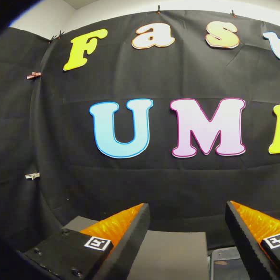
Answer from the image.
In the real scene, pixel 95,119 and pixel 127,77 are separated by 29.3 cm, point to point.
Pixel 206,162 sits 67.5 cm from the camera.
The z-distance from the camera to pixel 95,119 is 78.5 cm.
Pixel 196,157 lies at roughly 68.4 cm from the camera.
